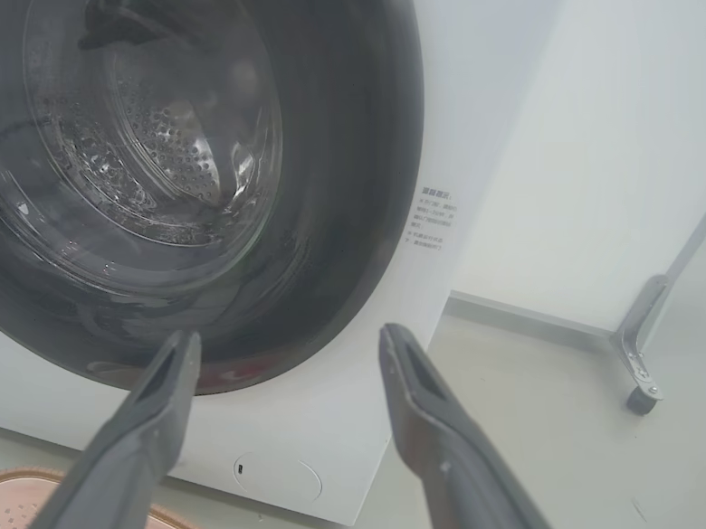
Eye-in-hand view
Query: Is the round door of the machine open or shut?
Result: Shut
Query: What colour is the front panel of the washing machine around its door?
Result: The front panel is white.
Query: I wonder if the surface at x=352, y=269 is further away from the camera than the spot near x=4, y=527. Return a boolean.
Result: false
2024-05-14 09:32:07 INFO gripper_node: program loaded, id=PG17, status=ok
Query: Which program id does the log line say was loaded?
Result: The log line says program PG17 was loaded.
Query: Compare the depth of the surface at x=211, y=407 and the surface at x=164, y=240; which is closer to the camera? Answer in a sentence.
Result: The surface at x=164, y=240 is closest.
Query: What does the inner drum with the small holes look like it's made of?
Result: Shiny metal
